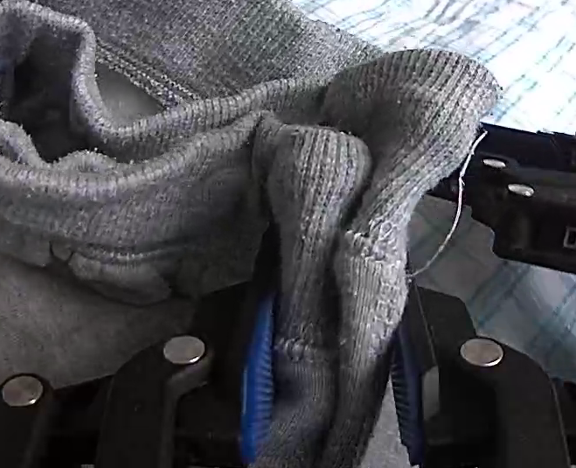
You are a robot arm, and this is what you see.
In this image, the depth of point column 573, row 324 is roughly 23.2 centimeters.
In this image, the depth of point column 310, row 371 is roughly 10.0 centimeters.
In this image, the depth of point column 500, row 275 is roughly 23.4 centimeters.
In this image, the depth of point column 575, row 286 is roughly 24.1 centimeters.
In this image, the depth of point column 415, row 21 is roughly 38.3 centimeters.
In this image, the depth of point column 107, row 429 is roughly 6.8 centimeters.
